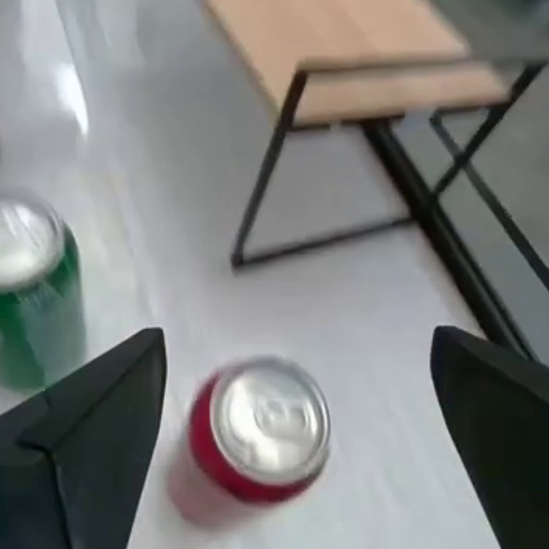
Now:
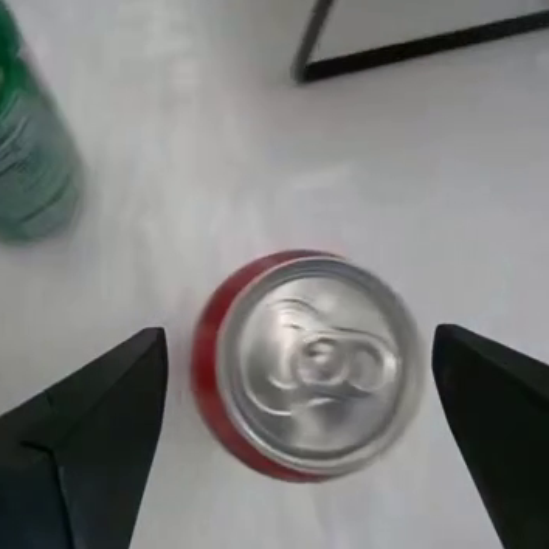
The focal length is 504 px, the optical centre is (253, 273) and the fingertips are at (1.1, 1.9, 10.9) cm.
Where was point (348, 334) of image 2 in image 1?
[284, 400]
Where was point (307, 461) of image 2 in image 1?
[271, 477]
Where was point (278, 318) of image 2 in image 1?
[242, 393]
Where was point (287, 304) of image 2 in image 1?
[247, 384]
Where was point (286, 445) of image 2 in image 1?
[258, 469]
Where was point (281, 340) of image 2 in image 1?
[246, 405]
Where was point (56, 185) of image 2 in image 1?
[74, 340]
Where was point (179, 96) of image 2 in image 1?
[149, 280]
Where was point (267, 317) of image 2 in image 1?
[236, 392]
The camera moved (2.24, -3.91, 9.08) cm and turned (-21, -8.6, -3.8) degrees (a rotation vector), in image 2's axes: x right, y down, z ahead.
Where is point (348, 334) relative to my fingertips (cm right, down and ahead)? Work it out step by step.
Match in image 1: (284, 400)
Lens distortion: small
With the camera's turn undone = (284, 400) rotated by (21, 8.6, 3.8) degrees = (358, 217)
Disparity in y = 217 - 334 = -117 px
Pixels from centre = 217 - 273 = -56 px
Depth = (focal length * move down - pixels from centre * move ahead) / disparity = (504 * (-3.91) - (-56) * 9.08) / (-117) = (-1970.64 - (-508.48)) / (-117) = -1462.16 / (-117) = 12.5 cm
Right of the camera = (x - centre x) * depth / focal length = (348 - 253) * 12.5 / 504 = 2.4 cm
Down from the camera = (y - centre y) * depth / focal length = (334 - 273) * 12.5 / 504 = 1.5 cm
Offset = (right, down, depth) - fingertips = (2.4, 1.5, 12.5) - (1.1, 1.9, 10.9) = (1.3, -0.4, 1.6) cm
Is that point where the fingertips would close? no
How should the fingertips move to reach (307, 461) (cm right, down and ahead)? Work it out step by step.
Match in image 1: (271, 477)
Lens distortion: small
With the camera's turn undone = (271, 477) rotated by (21, 8.6, 3.8) degrees = (337, 286)
Disparity in y = 286 - 461 = -175 px
Pixels from centre = 286 - 273 = 13 px
Depth = (focal length * move down - pixels from centre * move ahead) / disparity = (504 * (-3.91) - 13 * 9.08) / (-175) = (-1970.64 - 118.04) / (-175) = -2088.68 / (-175) = 11.9 cm
Right of the camera = (x - centre x) * depth / focal length = (307 - 253) * 11.9 / 504 = 1.3 cm
Down from the camera = (y - centre y) * depth / focal length = (461 - 273) * 11.9 / 504 = 4.4 cm
Offset = (right, down, depth) - fingertips = (1.3, 4.4, 11.9) - (1.1, 1.9, 10.9) = (0.2, 2.5, 1.0) cm
Is that point where the fingertips would close? no
